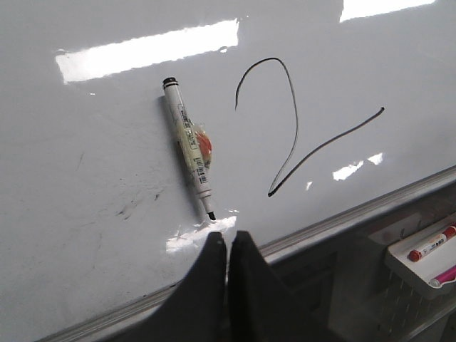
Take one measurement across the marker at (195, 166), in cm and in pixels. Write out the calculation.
Real size ≈ 13.6 cm
Endpoints: (168, 77), (212, 220)
Size in pixels = √((212 − 168)² + (220 − 77)²) = 150 px
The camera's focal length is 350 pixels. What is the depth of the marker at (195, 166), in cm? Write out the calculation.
Depth = focal length × real size ÷ size in pixels = 350 × 13.6 ÷ 150 = 31.7 cm
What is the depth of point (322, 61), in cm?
42.2
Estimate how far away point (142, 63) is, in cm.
34.0
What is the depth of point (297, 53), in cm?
41.2
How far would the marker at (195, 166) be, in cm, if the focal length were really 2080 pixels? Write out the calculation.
Depth = focal length × real size ÷ size in pixels = 2080 × 13.6 ÷ 150 = 188.6 cm
